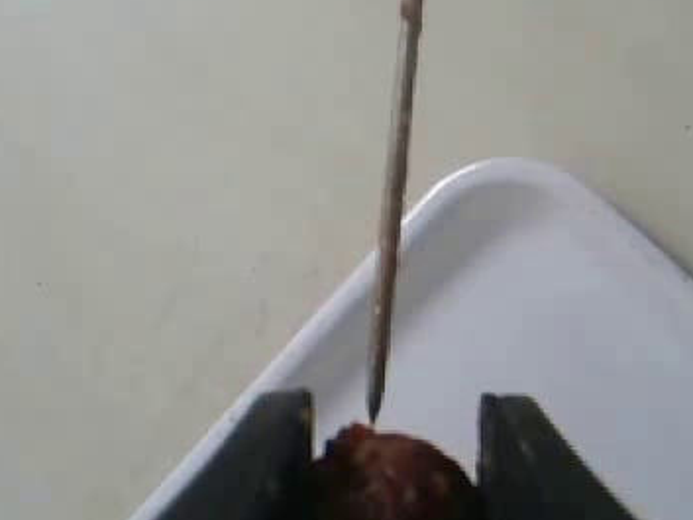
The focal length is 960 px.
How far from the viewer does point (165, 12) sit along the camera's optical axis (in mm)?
297

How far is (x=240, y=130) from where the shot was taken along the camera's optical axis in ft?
0.944

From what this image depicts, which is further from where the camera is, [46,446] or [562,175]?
[46,446]

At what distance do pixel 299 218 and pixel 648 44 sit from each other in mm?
108

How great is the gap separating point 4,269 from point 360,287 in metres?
0.127

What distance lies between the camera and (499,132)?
0.258 meters

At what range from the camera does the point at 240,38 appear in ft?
0.942

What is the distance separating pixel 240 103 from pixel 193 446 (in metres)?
0.103

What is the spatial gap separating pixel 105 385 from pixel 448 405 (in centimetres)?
11.1

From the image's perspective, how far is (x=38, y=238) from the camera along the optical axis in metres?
0.315

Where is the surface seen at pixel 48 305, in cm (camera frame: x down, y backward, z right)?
(1.4, -31.4, -9.4)

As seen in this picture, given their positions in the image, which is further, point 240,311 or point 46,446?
point 46,446

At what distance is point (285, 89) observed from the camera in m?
0.282

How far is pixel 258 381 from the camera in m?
0.278

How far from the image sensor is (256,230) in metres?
0.286

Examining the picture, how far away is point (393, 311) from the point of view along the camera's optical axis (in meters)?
0.267

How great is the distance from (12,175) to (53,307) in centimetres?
4.5

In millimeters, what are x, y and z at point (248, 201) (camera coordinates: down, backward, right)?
(-18, -287, -29)

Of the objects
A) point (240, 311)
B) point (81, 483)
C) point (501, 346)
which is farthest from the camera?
point (81, 483)

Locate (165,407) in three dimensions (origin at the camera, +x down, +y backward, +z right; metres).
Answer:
(0.044, -0.298, -0.054)

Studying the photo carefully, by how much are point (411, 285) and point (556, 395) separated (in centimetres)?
4.8

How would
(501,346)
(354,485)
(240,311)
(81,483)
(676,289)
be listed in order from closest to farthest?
1. (354,485)
2. (676,289)
3. (501,346)
4. (240,311)
5. (81,483)

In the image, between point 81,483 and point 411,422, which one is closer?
point 411,422
